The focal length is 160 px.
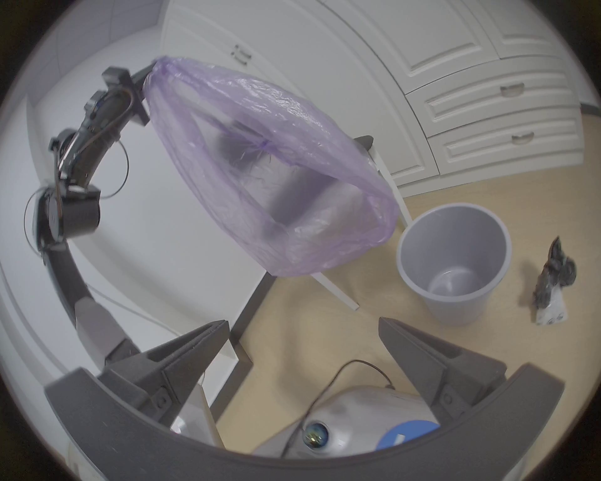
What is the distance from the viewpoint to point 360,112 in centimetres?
52.1

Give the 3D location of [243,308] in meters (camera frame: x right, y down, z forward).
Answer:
(-0.371, 0.441, 0.981)

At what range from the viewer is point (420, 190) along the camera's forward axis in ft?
2.15

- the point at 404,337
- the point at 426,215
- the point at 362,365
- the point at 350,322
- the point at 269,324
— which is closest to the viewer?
the point at 404,337

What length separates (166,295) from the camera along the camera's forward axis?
2.408 feet

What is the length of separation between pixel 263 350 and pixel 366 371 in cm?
55.9

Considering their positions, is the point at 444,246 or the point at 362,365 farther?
the point at 362,365

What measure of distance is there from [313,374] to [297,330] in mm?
228

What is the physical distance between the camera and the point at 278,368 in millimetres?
602

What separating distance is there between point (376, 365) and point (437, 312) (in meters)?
0.24

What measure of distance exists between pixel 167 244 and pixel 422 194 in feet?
4.55

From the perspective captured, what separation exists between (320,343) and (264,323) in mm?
443

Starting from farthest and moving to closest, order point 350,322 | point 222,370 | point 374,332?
point 222,370
point 350,322
point 374,332

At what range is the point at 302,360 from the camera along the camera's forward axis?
1.816ft

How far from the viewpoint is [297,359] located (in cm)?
57.4

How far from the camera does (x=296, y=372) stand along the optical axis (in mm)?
530

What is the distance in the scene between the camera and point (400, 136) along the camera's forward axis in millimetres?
514

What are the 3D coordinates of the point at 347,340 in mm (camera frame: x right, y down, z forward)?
(165, 343, 495)

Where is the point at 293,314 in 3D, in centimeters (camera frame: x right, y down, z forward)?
(-3.3, 36.9, 78.1)

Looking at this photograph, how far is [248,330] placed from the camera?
37.54 inches

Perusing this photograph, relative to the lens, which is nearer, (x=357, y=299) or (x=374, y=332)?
(x=374, y=332)

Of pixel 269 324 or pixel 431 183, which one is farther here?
pixel 269 324

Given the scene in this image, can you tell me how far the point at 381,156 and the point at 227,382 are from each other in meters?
1.30
